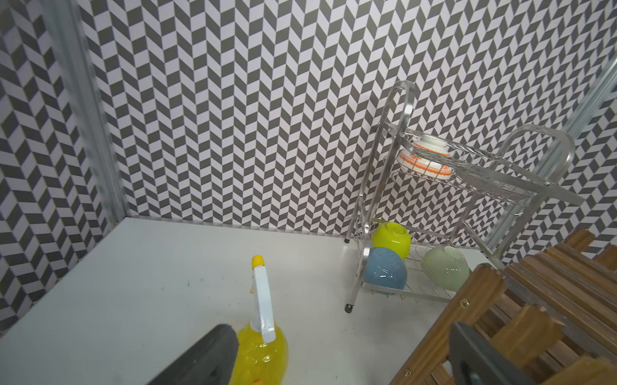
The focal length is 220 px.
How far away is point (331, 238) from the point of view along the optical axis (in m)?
0.67

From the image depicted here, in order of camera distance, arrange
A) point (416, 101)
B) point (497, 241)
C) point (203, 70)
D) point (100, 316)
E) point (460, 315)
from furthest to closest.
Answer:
point (497, 241), point (416, 101), point (203, 70), point (100, 316), point (460, 315)

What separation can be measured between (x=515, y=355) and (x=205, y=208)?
0.64m

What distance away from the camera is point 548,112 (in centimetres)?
56.6

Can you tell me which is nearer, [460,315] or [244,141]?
[460,315]

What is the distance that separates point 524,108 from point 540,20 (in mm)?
188

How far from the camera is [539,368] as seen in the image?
0.477 feet

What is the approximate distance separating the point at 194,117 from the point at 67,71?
0.629 feet

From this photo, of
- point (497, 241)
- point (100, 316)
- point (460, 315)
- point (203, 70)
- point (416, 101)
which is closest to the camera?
point (460, 315)

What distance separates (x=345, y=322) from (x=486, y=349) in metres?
0.42

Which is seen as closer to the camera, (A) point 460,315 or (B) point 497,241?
(A) point 460,315

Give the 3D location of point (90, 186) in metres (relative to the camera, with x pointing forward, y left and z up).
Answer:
(0.499, 0.463, 0.010)

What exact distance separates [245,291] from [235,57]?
0.45m

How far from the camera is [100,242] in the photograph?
0.54 meters

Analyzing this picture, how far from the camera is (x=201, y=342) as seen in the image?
77 mm

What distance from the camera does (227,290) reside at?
44.9 cm

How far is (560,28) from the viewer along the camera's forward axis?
0.47 m

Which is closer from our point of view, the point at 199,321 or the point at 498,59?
the point at 199,321

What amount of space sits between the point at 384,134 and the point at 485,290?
437mm

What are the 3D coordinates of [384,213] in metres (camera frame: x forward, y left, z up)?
(0.667, -0.240, -0.062)

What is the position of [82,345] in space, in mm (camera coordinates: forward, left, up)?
(332, 330, -210)

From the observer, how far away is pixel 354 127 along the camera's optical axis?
0.54 m

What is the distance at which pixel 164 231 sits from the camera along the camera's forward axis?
21.59 inches
